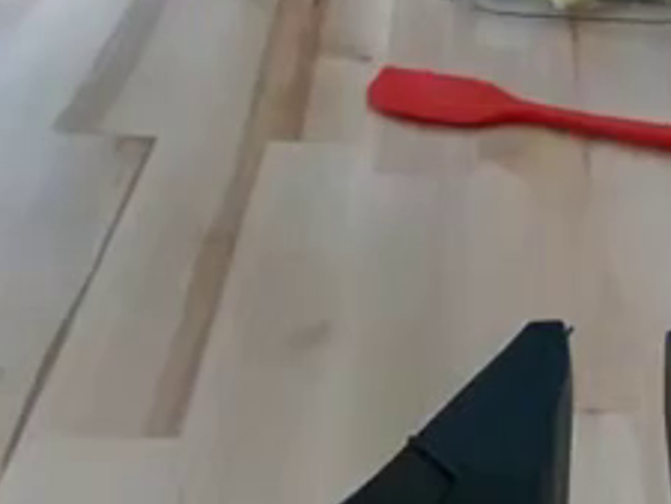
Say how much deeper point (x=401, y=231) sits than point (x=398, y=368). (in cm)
5.7cm.
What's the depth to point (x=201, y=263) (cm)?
36.7cm.
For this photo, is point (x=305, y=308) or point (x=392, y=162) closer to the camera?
Point (x=305, y=308).
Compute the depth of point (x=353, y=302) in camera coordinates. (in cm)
34.6cm.
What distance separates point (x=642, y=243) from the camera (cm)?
36.1cm.
